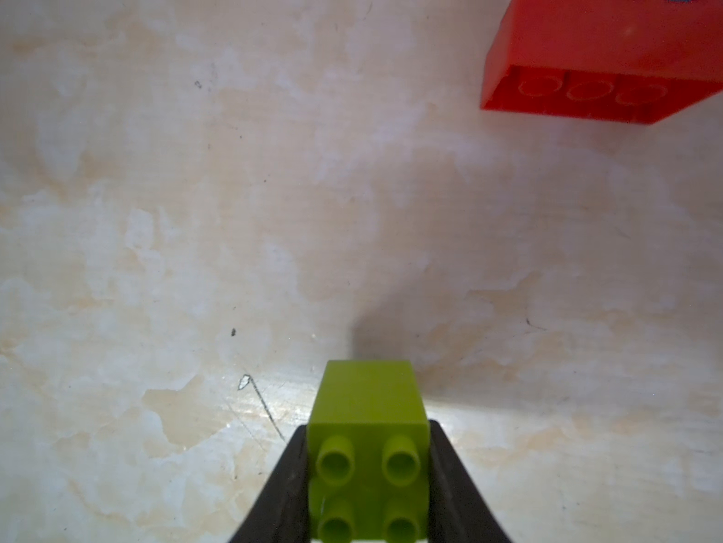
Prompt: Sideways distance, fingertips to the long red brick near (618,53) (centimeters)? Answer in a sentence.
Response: To be in line with the long red brick near (618,53), the fingertips should slide 7.3 centimetres right.

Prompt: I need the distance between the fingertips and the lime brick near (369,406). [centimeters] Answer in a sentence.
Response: Measured from the fingertips, the lime brick near (369,406) is 1.6 centimetres away.

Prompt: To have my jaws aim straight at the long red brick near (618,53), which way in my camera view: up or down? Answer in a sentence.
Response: In the wrist camera frame, the gripper points at the long red brick near (618,53) by going up.

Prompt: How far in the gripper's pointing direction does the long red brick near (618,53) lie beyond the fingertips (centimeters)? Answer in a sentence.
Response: Along the gripper's pointing direction, the long red brick near (618,53) lies ahead of the fingertips by 4.7 centimetres.

